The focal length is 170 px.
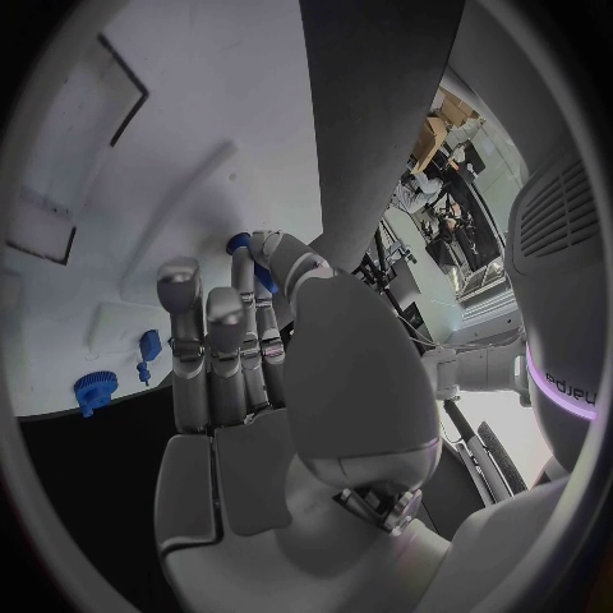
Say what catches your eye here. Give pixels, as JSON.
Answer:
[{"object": "gear", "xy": [92, 390]}]

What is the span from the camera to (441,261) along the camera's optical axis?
2314 millimetres

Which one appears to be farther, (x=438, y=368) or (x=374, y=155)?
(x=438, y=368)

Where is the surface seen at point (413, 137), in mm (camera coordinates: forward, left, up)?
(154, -144, 175)

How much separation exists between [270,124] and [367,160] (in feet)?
0.429

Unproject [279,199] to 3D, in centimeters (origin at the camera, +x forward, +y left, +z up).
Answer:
(12.6, 1.8, 6.7)

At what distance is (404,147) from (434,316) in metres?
3.348

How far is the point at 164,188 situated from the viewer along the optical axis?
0.201 ft

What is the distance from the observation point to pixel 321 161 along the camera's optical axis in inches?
4.92

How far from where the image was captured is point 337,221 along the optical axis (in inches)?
9.36

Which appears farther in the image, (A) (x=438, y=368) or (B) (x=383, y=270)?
(B) (x=383, y=270)

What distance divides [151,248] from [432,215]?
3.302 metres

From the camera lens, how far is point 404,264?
134.8 centimetres

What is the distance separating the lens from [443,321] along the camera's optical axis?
256.1 centimetres

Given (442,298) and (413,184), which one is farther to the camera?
(442,298)

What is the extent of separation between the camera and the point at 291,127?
0.081 m

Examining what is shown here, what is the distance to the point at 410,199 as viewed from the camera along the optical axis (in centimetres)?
186.2

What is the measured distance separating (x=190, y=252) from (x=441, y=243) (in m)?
3.296
